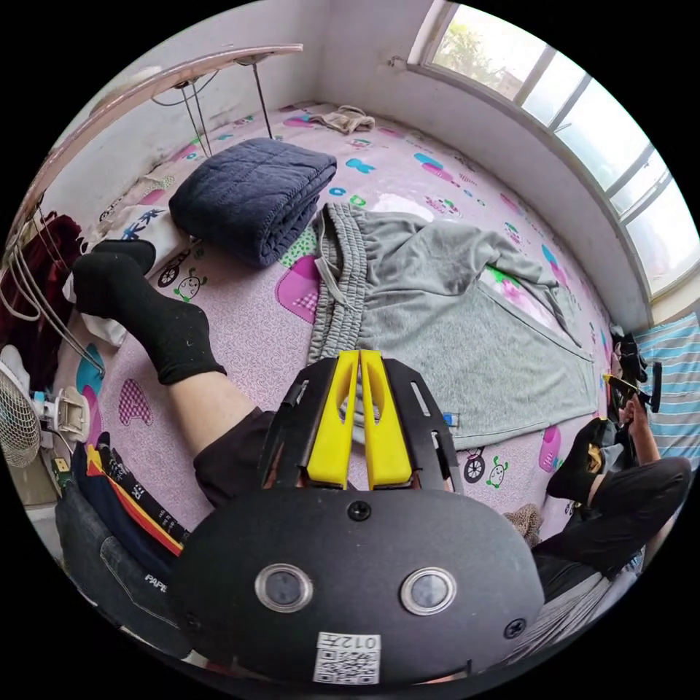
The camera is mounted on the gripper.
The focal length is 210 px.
The camera is separated from the spot at pixel (181, 408) by 16 cm.
Of the spot at pixel (497, 271) and the spot at pixel (378, 296), the more distant from the viewpoint is the spot at pixel (497, 271).
The z-distance from the camera to the spot at pixel (248, 189) is 20 cm.
In this photo, of the spot at pixel (239, 240) and the spot at pixel (499, 356), the more distant one is the spot at pixel (499, 356).
The z-distance from the camera to the spot at pixel (367, 508) is 5 cm.
The distance of the spot at pixel (248, 189) from the spot at pixel (378, 296) is about 24 cm.
